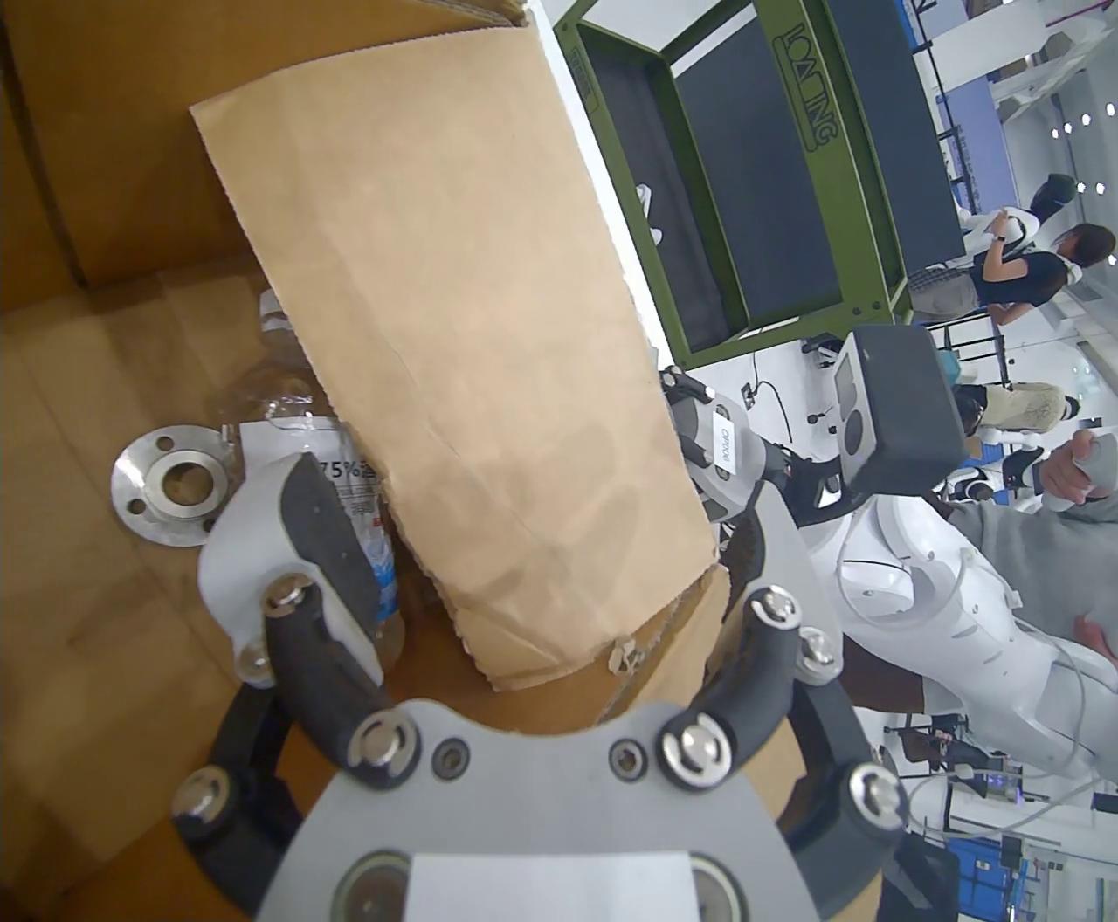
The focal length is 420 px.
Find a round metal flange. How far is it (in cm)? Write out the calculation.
Position in the image: (157, 517)
Edge pixels: (165, 544), (174, 426)
Apparent size = sqrt((174 - 165)**2 + (544 - 426)**2) = 118 px
Physical size ~ 5.5 cm
Distance from the camera = focal length * physical size / apparent size = 420 * 5.5 / 118 = 19.6 cm
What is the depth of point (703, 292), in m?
0.986
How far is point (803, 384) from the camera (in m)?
2.703
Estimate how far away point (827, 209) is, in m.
0.573
